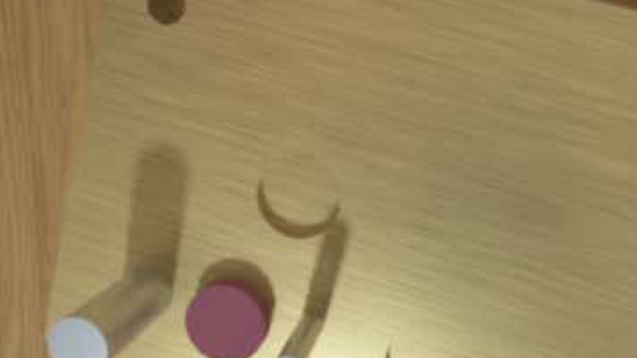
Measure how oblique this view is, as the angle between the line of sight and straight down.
15°
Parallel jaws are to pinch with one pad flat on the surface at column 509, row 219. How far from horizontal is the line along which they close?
90°
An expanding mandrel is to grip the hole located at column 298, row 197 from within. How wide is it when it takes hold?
28 mm
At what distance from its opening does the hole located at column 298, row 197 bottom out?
4 mm
